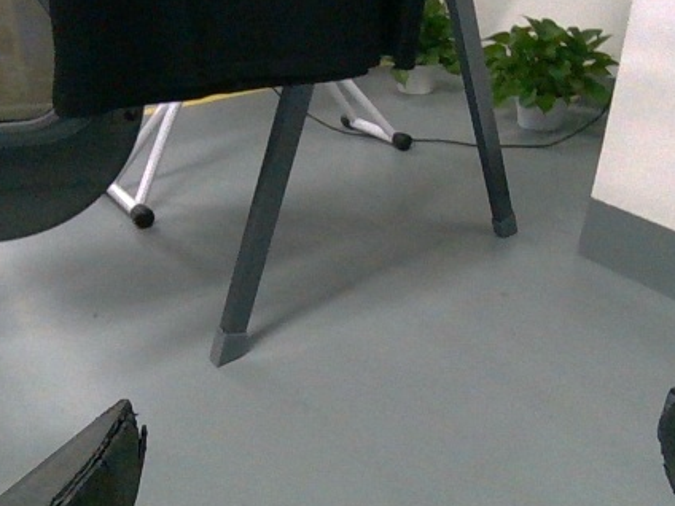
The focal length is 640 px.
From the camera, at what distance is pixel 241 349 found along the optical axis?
3.197 ft

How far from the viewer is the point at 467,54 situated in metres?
0.990

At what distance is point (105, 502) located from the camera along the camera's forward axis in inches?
3.34

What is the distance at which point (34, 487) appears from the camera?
7.8cm

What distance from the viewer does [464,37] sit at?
3.195 feet

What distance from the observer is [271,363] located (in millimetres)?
963

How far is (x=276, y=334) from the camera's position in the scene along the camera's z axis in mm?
1026

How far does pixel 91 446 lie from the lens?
0.086 m

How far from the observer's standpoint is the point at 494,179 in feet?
3.724
